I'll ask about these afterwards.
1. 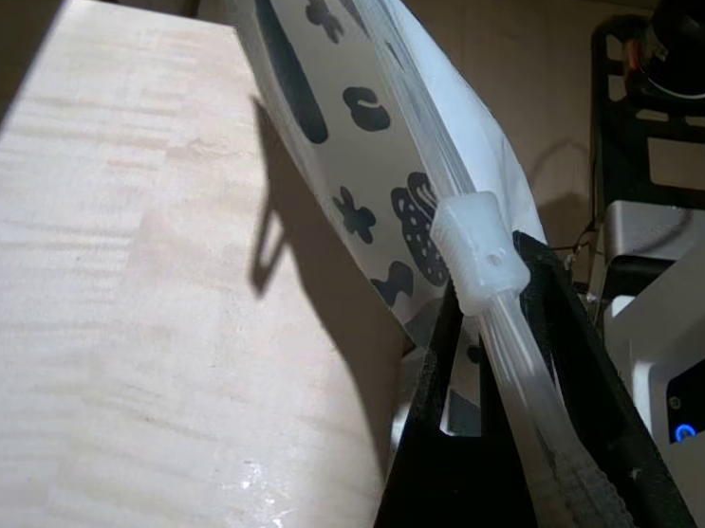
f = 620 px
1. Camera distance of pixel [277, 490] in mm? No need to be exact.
260 millimetres.
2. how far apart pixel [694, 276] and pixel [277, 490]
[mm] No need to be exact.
241 millimetres.
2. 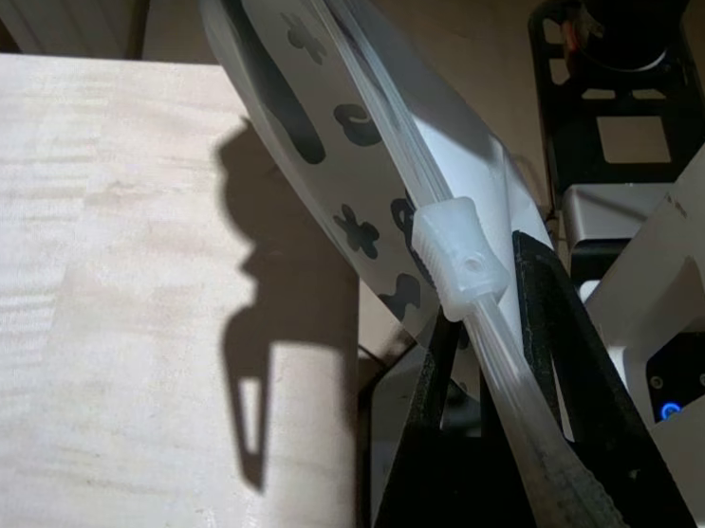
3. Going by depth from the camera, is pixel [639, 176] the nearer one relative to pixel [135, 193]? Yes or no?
No.
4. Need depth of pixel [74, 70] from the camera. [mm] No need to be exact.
355 millimetres.
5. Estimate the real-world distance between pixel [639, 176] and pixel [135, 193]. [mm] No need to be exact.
381 millimetres.
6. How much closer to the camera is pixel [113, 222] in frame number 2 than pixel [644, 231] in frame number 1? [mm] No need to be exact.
153 millimetres.
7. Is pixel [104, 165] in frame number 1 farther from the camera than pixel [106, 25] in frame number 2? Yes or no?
No.
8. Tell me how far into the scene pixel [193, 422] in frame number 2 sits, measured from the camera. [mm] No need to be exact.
270 millimetres.
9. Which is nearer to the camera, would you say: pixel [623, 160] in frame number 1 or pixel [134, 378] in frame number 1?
Pixel [134, 378] in frame number 1.
